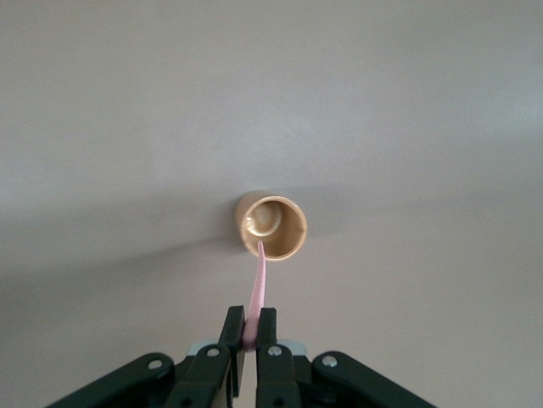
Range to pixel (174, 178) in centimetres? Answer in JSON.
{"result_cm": 49.7}
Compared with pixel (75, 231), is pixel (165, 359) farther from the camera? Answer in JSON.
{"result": false}
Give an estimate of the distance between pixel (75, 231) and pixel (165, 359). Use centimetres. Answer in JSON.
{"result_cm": 45.3}
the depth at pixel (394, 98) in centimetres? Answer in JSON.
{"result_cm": 53.6}
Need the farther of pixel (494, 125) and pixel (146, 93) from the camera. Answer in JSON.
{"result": "pixel (494, 125)"}
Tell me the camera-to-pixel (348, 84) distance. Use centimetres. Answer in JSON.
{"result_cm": 52.1}
